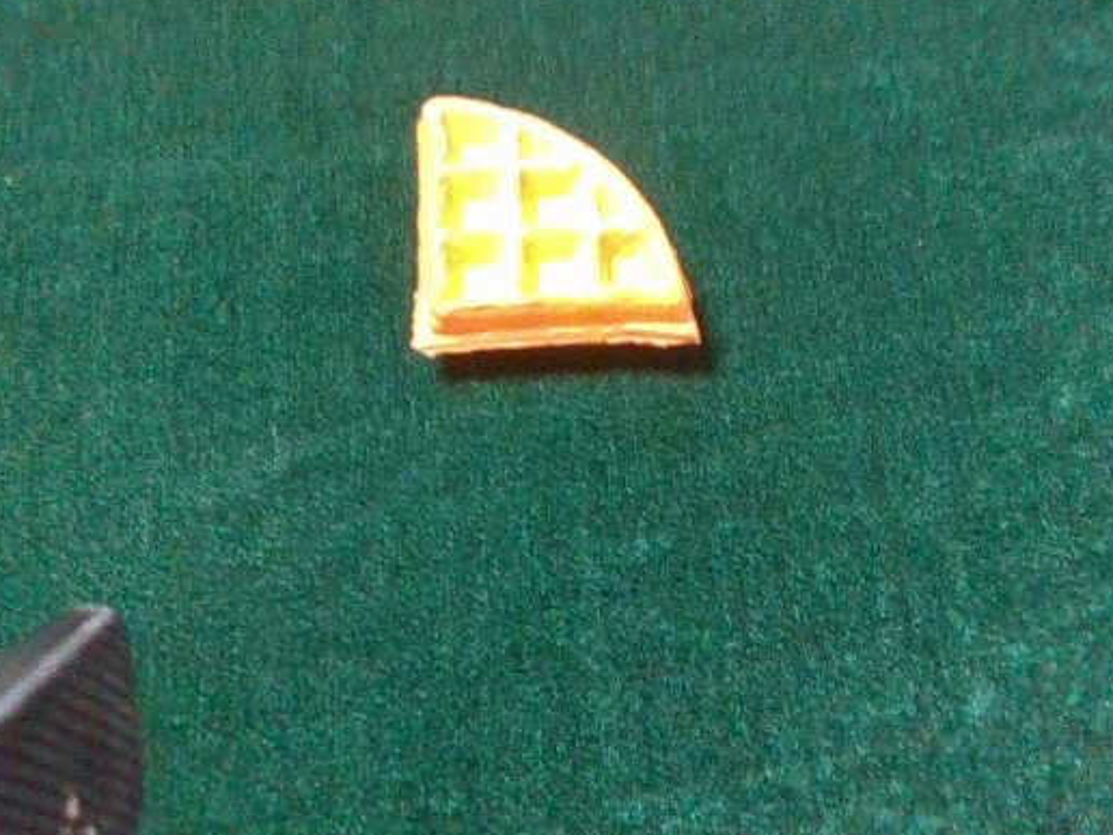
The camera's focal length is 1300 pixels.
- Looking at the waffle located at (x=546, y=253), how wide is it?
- 73 mm.
